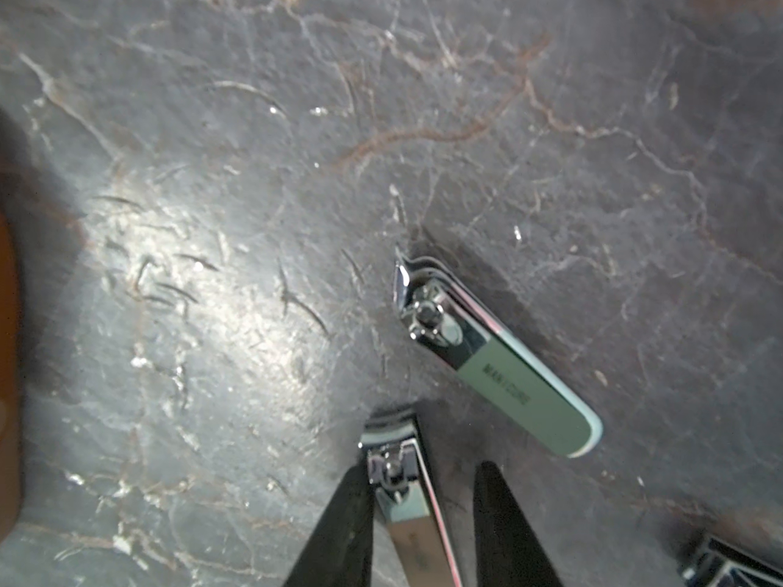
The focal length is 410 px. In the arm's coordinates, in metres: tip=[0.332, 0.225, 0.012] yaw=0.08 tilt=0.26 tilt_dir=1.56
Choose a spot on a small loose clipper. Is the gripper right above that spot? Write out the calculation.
Small loose clipper: at (419, 537)
Spot straight below the gripper: (428, 500)
Gap right in the image ≈ -0.002 m
Gap up in the image ≈ -0.008 m
Image right, in the arm's axes = (cos(yaw), sin(yaw)) = (cos(0.08), sin(0.08)) = (0.997, 0.080)
Image up, in the arm's axes = (-sin(yaw), cos(yaw)) = (-0.080, 0.997)
Move = gap right × image right + gap up × image up = -0.002 × (0.997, 0.080) + (-0.008) × (-0.080, 0.997) = (-0.001, -0.008) m
Target = tip + move = (0.332, 0.225) + (-0.001, -0.008) = (0.331, 0.217) m
Distance to move = √((-0.001)² + (-0.008)²) = 0.008 m
Lined up (within 0.02 m)? 0.008 < 0.02, so yes
